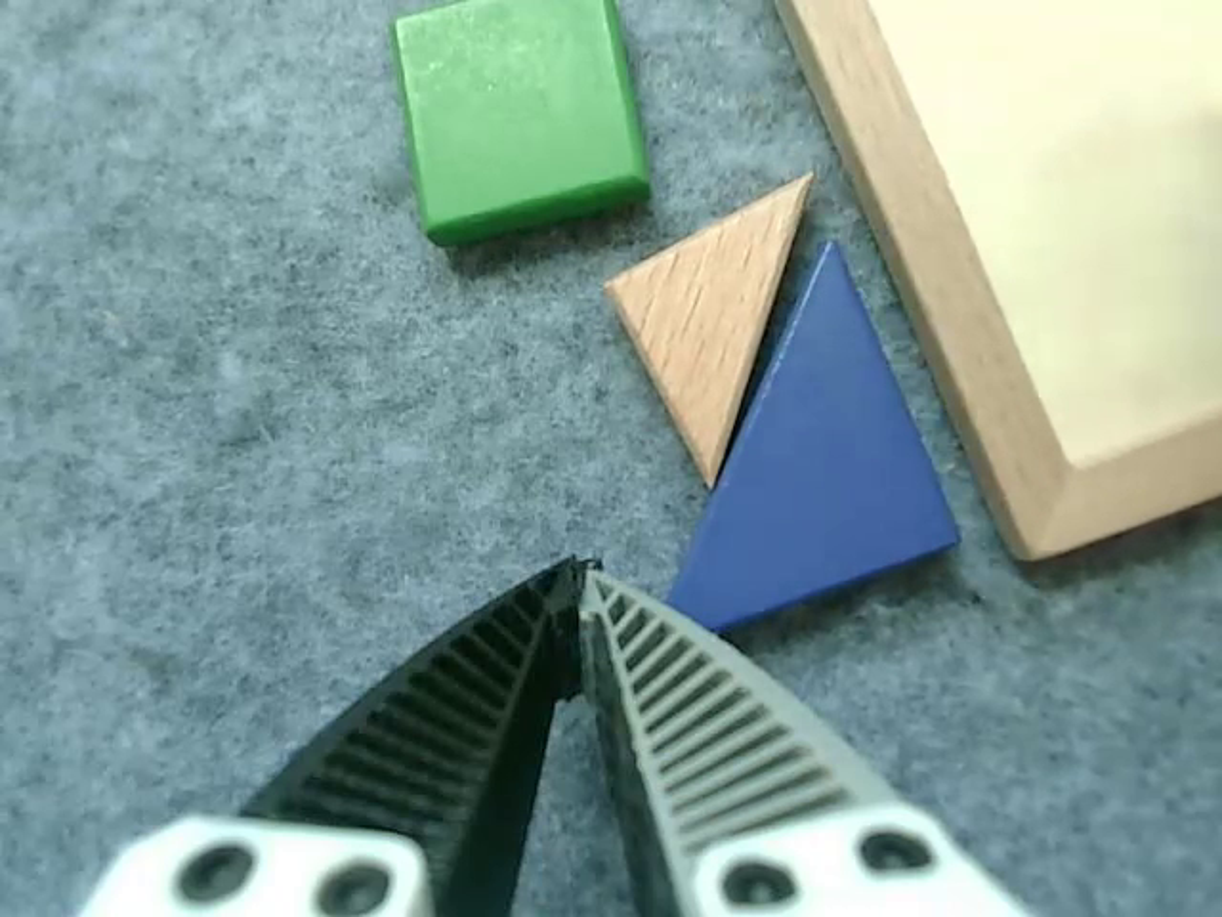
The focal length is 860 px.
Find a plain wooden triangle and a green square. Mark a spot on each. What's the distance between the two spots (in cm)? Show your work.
Plain wooden triangle: pixel (716, 316), depth ≈ 12.4 cm
Green square: pixel (520, 113), depth ≈ 12.9 cm
Gap in the image plane ≈ 4.2 cm
Depth gap = 12.9 - 12.4 = 0.5 cm
Straight-line distance = √(gap in the image plane² + depth gap²) = √(4.2² + 0.5²) = 4.2 cm
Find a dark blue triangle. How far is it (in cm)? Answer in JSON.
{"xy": [821, 469], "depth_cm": 12.0}
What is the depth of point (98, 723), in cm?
14.0
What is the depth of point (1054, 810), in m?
0.122
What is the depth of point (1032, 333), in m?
0.123
